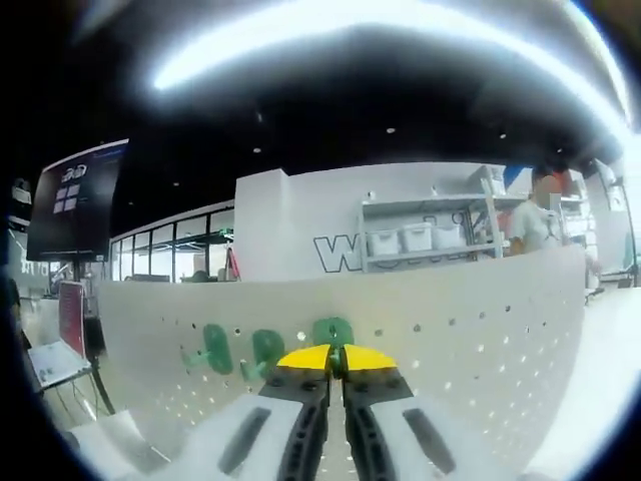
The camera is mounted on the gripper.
Of the point at [446, 380] and the point at [170, 171], the one farther from the camera is the point at [170, 171].
Along the camera's viewing axis, the green hook at [334, 332] is 0.12 m out.
The range from the camera to the point at [258, 146] is 2.29 m.
Behind the point at [455, 104], at a greater camera distance, sits the point at [249, 148], by 0.63 m.
In the real scene, the green hook at [334, 332] and the point at [249, 148] are separated by 2.71 m, point to point.
